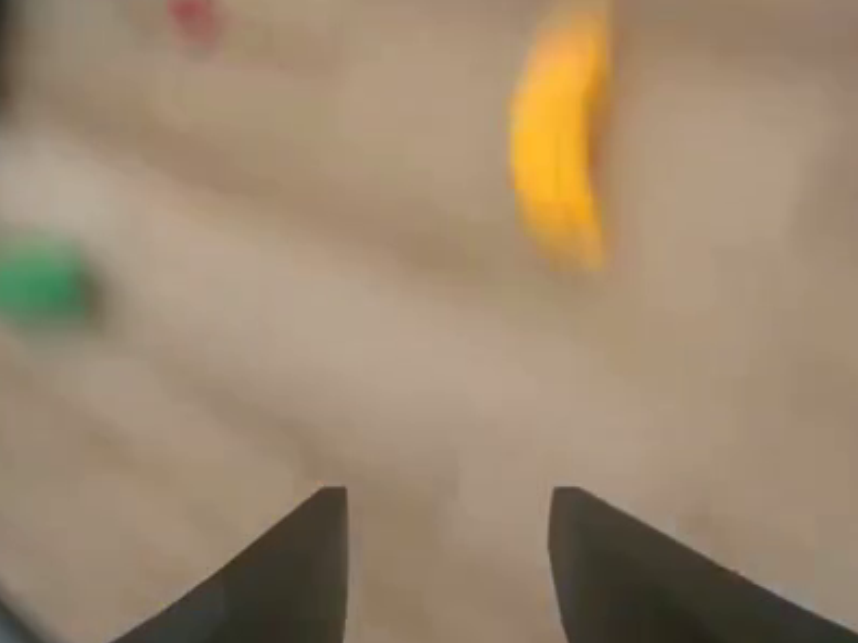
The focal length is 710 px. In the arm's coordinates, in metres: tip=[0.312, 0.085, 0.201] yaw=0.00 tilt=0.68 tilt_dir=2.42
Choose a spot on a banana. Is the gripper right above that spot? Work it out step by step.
Banana: pixel (559, 92)
Where the gripper would land: (682, 462)
Offset right in the picture ≈ -0.040 m
Offset up in the picture ≈ 0.155 m
Picture right, in the arm's axes = (cos(yaw), sin(yaw)) = (cos(0.00), sin(0.00)) = (1.000, 0.000)
Picture up, in the arm's axes = (-sin(yaw), cos(yaw)) = (0.000, 1.000)
Move = offset right × picture right + offset up × picture up = -0.040 × (1.000, 0.000) + 0.155 × (0.000, 1.000) = (-0.040, 0.155) m
Goal = tip + move = (0.312, 0.085) + (-0.040, 0.155) = (0.272, 0.240) m
Length of the move = √((-0.040)² + 0.155²) = 0.160 m
Lined up (within 0.02 m)? 0.160 ≥ 0.02, so no
